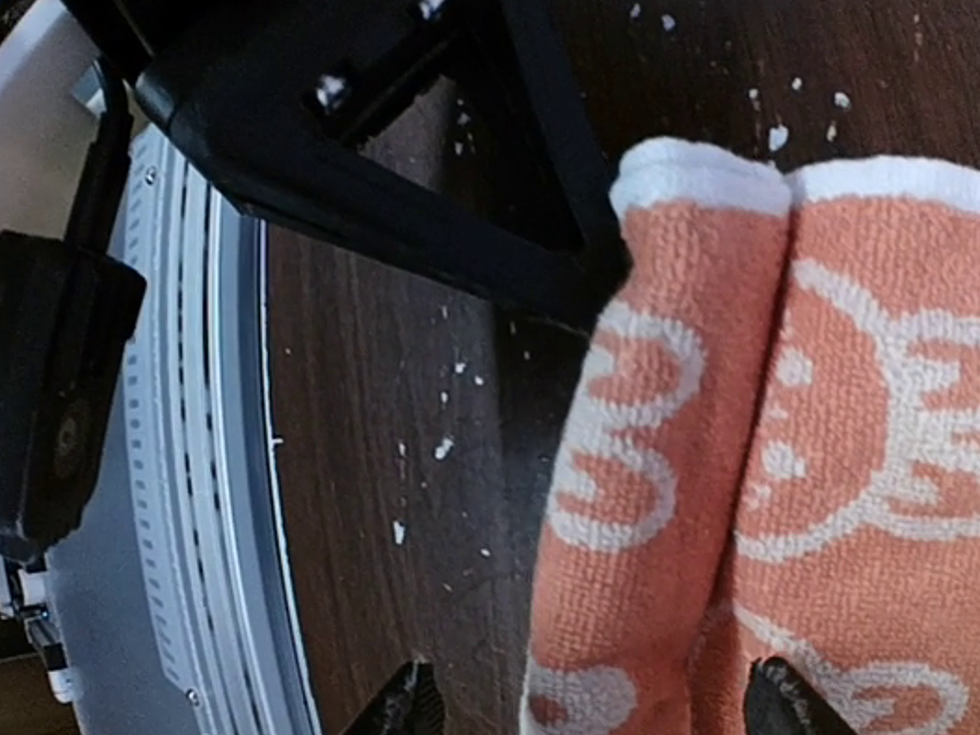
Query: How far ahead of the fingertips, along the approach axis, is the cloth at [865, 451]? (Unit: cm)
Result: 1.7 cm.
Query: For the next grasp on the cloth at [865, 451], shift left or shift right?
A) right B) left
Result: A
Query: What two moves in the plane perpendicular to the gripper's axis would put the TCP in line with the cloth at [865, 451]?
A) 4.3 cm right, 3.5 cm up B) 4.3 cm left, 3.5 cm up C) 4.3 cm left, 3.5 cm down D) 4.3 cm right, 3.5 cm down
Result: A
